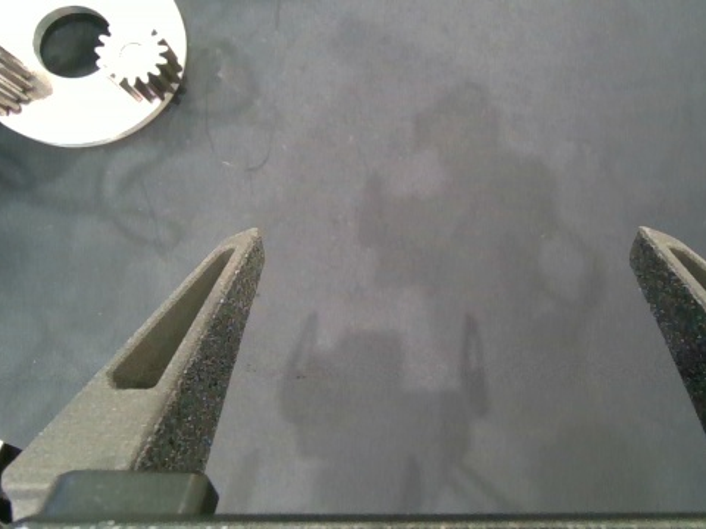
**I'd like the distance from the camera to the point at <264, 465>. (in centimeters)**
I'd say 30.5 centimeters.

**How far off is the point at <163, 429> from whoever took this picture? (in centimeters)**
It's 7.6 centimeters away.

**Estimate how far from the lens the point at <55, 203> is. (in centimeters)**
Maybe 32.6 centimeters.

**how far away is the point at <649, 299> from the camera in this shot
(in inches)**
The point at <649, 299> sits about 4.3 inches away.

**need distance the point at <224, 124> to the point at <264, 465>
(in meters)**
~0.224 meters

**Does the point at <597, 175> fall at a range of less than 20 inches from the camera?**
yes

